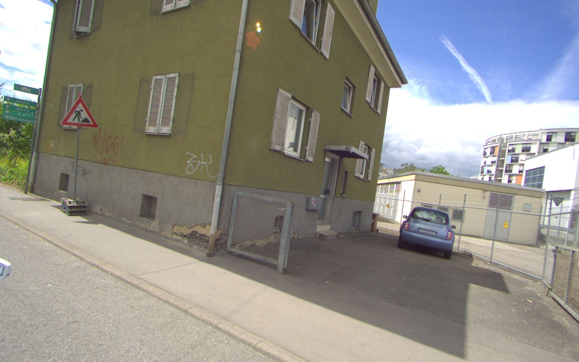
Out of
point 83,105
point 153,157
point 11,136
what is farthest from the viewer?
point 11,136

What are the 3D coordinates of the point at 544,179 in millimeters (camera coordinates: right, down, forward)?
(38319, -1404, 44909)

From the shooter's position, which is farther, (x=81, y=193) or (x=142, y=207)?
(x=81, y=193)

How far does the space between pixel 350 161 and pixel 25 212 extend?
936 centimetres

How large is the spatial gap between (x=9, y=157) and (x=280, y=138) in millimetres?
15781

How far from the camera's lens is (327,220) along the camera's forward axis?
981cm

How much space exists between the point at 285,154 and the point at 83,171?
5961 millimetres

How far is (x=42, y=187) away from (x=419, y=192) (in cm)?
2207

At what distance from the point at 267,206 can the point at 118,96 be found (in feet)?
16.3

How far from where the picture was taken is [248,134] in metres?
5.79

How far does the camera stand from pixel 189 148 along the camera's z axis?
6193 millimetres

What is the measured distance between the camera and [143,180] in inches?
274

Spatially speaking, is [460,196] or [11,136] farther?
[460,196]

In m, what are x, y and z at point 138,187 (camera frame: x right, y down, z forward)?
(-3.62, -0.04, 7.06)

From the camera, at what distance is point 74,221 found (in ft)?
23.2

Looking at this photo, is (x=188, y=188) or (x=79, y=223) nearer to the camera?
(x=188, y=188)

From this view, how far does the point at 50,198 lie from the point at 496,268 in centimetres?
1483

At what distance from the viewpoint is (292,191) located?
24.4ft

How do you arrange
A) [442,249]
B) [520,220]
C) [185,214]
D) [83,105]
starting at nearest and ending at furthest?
1. [185,214]
2. [83,105]
3. [442,249]
4. [520,220]

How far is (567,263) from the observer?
5.92 metres

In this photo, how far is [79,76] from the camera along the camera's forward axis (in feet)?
29.7

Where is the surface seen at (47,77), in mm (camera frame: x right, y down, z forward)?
(-8336, -3651, 10177)

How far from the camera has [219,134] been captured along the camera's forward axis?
18.9 ft
